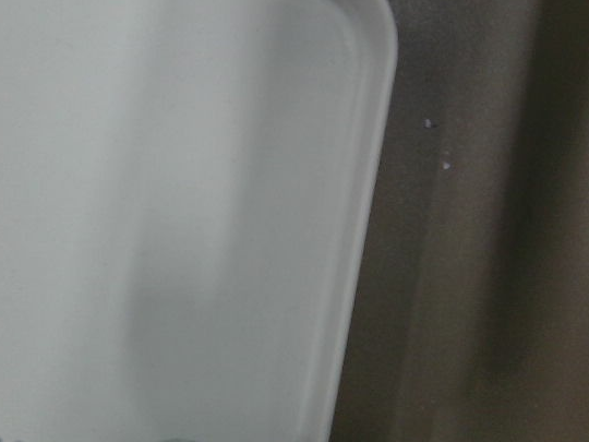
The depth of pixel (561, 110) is 16.3cm.
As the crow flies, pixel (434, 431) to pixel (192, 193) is 10.7cm.
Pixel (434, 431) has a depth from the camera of 16.0cm.
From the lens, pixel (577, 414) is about 16.0cm away.
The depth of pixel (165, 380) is 16.0cm.
